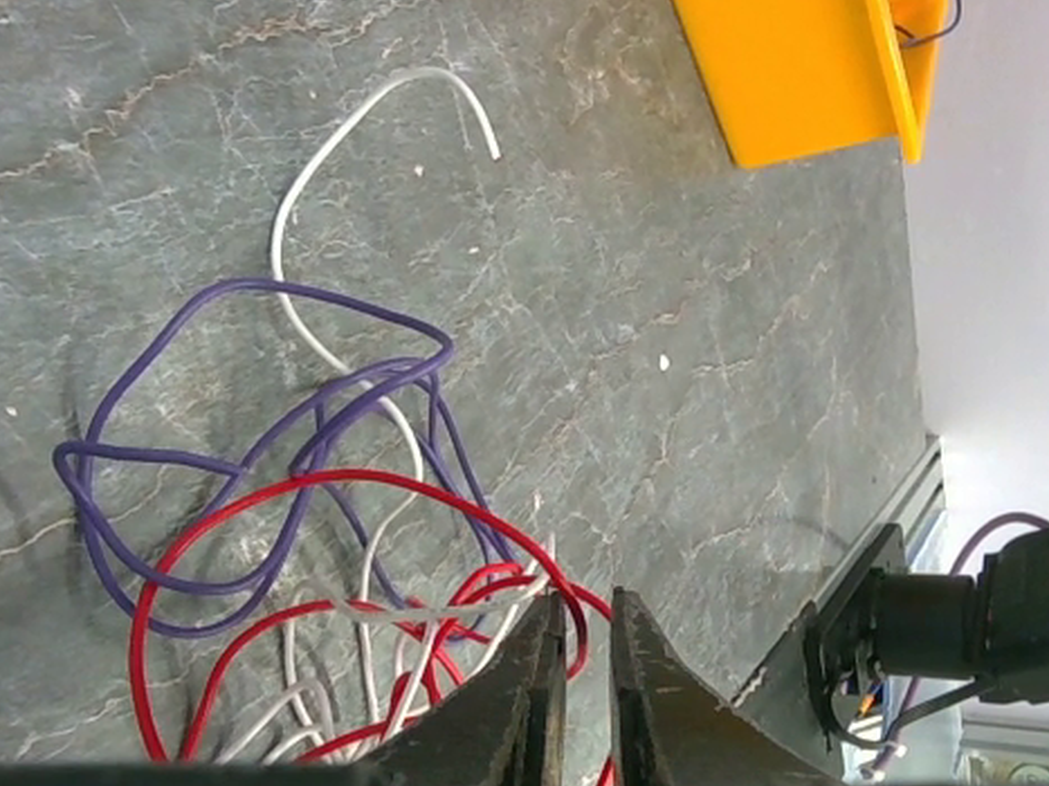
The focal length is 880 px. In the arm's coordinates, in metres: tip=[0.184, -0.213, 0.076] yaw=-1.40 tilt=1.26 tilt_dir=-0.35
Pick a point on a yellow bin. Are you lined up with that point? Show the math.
Yellow bin: pixel (805, 68)
Going straight down, the gripper lands at: (306, 615)
Gap right in the image ≈ 0.189 m
Gap up in the image ≈ 0.207 m
Image right, in the arm's axes = (cos(yaw), sin(yaw)) = (cos(-1.40), sin(-1.40)) = (0.170, -0.985)
Image up, in the arm's axes = (-sin(yaw), cos(yaw)) = (0.985, 0.170)
Move = gap right × image right + gap up × image up = 0.189 × (0.170, -0.985) + 0.207 × (0.985, 0.170) = (0.236, -0.151) m
Target = tip + move = (0.184, -0.213) + (0.236, -0.151) = (0.420, -0.364) m
Length of the move = √(0.236² + (-0.151)²) = 0.280 m
Lined up (within 0.02 m)? 0.280 ≥ 0.02, so no
